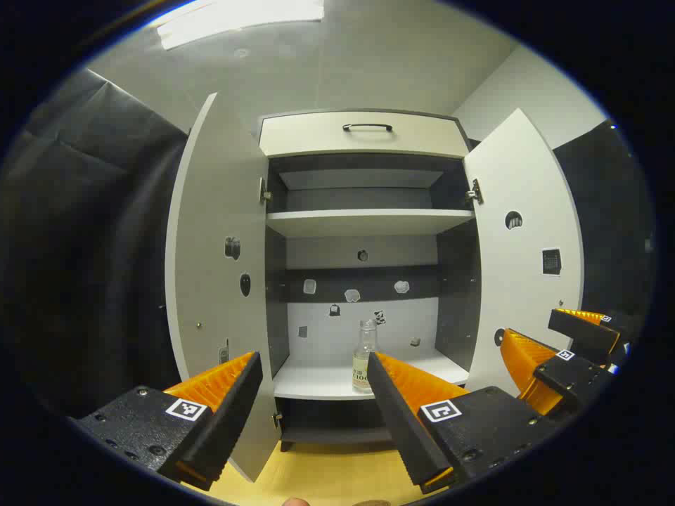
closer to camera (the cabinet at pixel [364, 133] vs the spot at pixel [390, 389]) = spot at pixel [390, 389]
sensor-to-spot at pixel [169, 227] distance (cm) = 17.3
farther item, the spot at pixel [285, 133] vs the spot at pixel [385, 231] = spot at pixel [385, 231]
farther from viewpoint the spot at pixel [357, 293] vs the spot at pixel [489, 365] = spot at pixel [357, 293]
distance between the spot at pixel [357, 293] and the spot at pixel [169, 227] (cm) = 57.2
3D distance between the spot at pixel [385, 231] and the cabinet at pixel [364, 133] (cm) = 30.8
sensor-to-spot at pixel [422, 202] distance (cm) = 71.3
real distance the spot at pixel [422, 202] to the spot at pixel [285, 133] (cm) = 50.2
